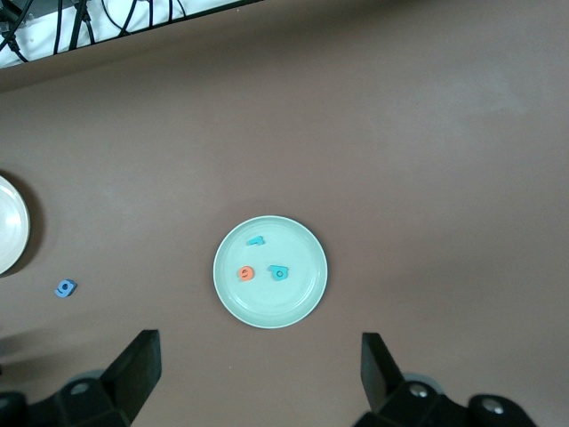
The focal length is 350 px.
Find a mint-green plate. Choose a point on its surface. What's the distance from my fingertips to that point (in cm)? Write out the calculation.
Where the fingertips would meet: pixel (264, 340), depth ≈ 16.4 cm
Mint-green plate: pixel (285, 257), depth ≈ 62.1 cm
Ahead = object depth - fingertip depth = 62.1 - 16.4 = 45.7 cm
Right of the fingertips ≈ 0.9 cm
Down from the fingertips ≈ 1.7 cm
Total distance = √(ahead² + right² + down²) = √(45.7² + 0.9² + 1.7²) = 45.7 cm
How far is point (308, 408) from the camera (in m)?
0.637
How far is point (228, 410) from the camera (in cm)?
63.5
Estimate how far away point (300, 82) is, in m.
0.615
